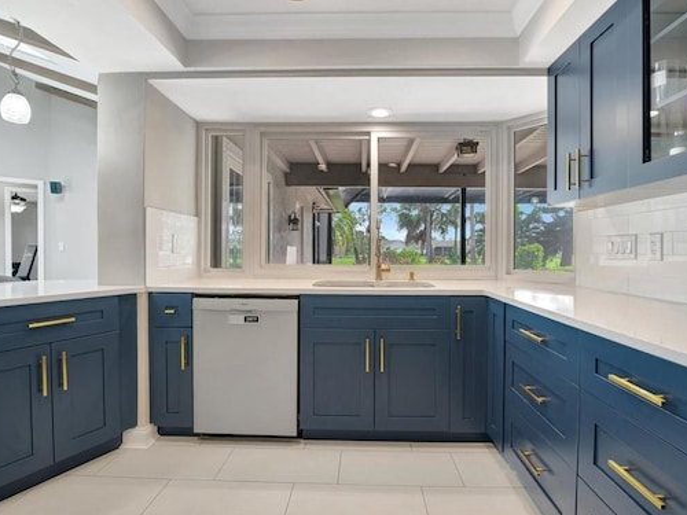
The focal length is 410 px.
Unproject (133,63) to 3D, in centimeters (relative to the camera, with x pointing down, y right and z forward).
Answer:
(-107, -116, 227)

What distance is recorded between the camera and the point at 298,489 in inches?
76.1

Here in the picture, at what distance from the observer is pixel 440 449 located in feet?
7.59

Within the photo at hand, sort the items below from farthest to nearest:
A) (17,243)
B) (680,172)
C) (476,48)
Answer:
1. (17,243)
2. (476,48)
3. (680,172)

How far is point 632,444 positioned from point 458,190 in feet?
7.28

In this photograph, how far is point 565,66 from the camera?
1996mm

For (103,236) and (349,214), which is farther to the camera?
(349,214)

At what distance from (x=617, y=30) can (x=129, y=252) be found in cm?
261

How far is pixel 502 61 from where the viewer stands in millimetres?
2161

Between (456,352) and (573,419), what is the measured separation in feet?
3.10

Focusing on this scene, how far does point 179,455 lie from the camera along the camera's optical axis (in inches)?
89.6

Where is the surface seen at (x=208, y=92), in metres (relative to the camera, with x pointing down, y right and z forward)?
(-1.02, -0.83, 2.51)

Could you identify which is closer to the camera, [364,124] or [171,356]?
[171,356]

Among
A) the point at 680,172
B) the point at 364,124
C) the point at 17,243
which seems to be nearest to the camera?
the point at 680,172

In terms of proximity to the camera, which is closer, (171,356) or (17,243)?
(171,356)

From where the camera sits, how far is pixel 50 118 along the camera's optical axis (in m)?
6.11

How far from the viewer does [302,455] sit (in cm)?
227

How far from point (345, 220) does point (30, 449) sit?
7.21 feet

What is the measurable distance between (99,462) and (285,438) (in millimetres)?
966

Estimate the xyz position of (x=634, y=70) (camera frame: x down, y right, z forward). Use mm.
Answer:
(-700, 1089, 1482)

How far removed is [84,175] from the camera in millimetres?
5968

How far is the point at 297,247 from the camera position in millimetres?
3180

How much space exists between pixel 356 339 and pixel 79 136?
5840mm
